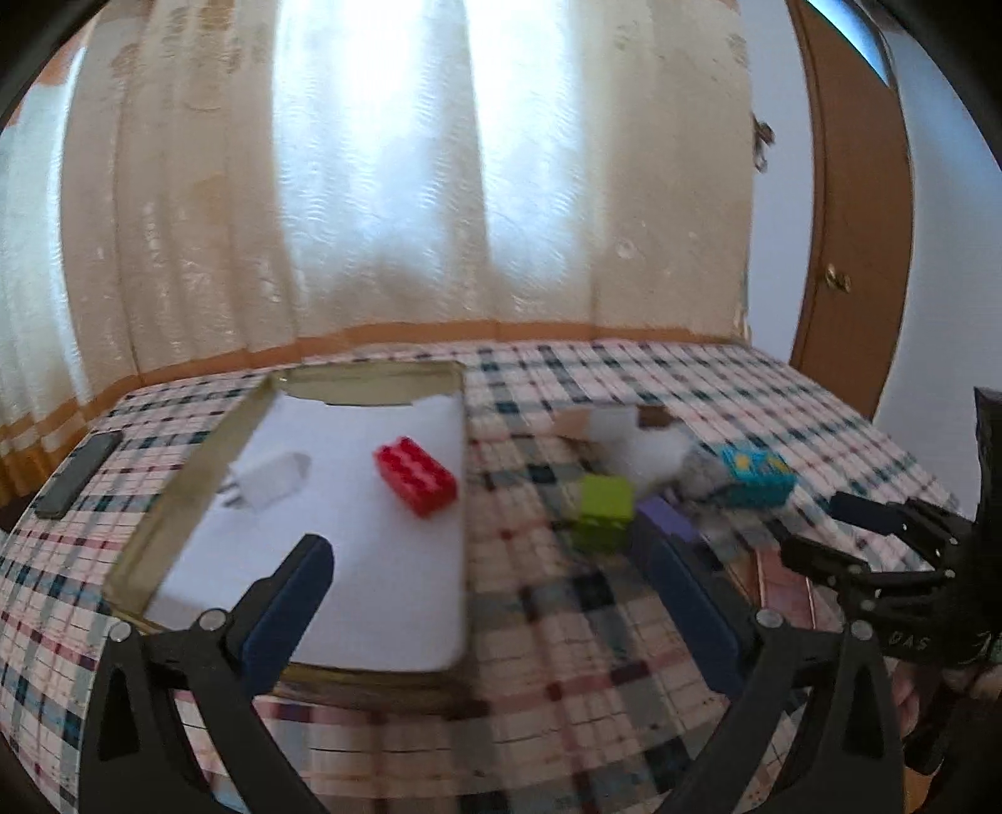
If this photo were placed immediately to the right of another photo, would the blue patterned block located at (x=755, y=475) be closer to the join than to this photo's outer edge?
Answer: No
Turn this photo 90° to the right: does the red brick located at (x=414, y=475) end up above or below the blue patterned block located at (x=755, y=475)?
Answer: Above
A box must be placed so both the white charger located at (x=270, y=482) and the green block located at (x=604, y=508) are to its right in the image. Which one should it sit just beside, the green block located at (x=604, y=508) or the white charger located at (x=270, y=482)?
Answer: The white charger
